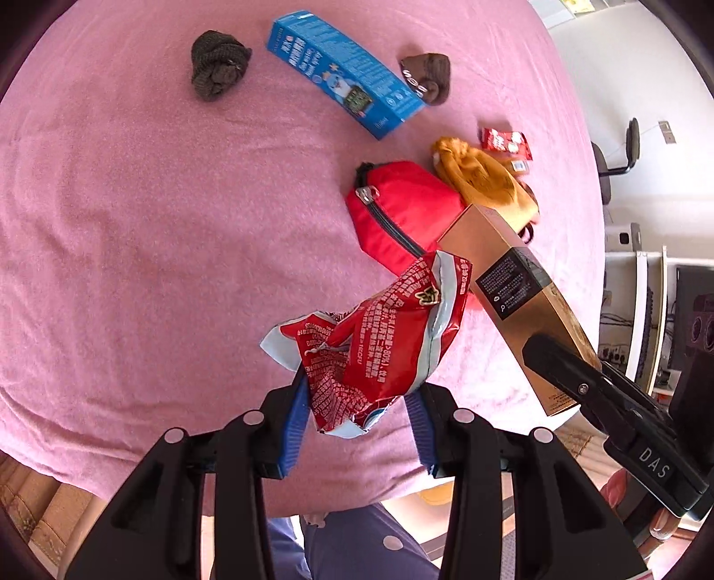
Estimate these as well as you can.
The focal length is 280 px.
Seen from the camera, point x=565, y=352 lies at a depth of 10 cm.
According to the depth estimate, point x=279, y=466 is 6 cm from the camera.
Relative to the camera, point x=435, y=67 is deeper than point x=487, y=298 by 10 cm.
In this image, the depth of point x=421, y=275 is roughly 9 cm.
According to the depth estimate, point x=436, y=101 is 27 cm from the camera.
